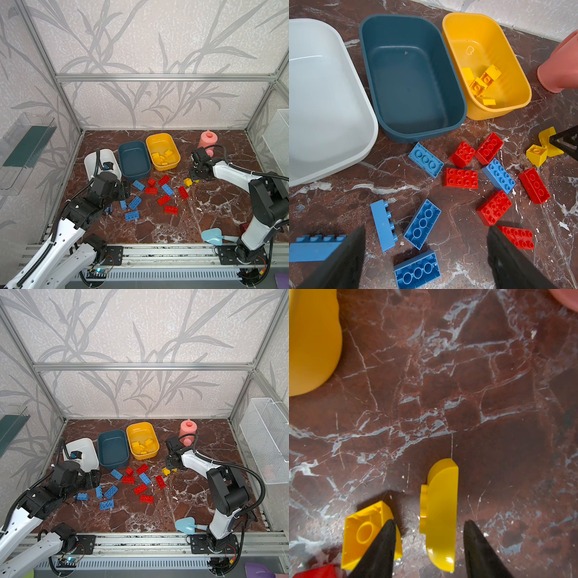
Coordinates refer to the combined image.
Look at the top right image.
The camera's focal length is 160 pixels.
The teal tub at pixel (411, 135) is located 17.1 cm from the end effector's fingertips.
